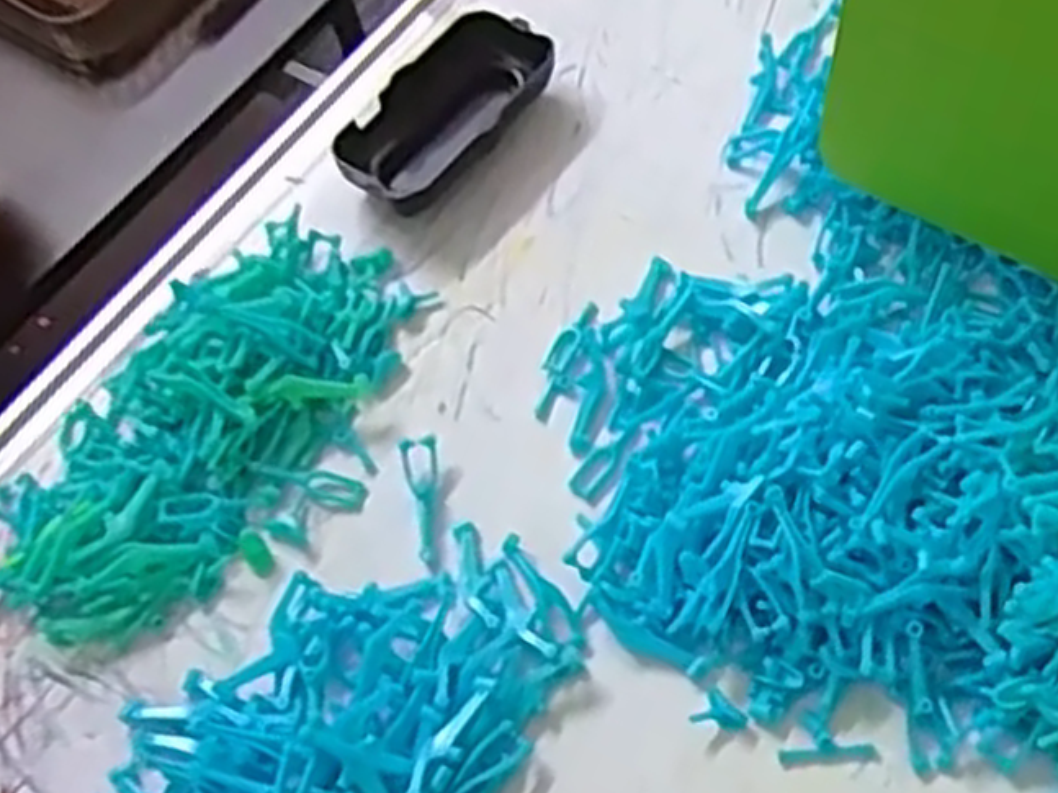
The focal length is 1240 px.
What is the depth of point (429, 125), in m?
0.54
